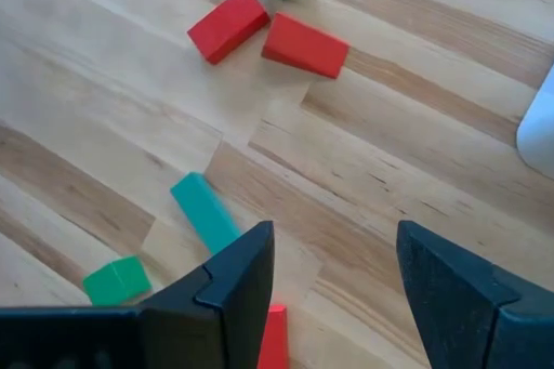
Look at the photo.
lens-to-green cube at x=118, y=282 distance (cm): 26.2
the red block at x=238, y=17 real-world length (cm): 6.0
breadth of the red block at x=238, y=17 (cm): 3.3
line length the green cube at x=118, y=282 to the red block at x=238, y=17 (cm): 22.5
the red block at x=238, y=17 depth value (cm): 27.7
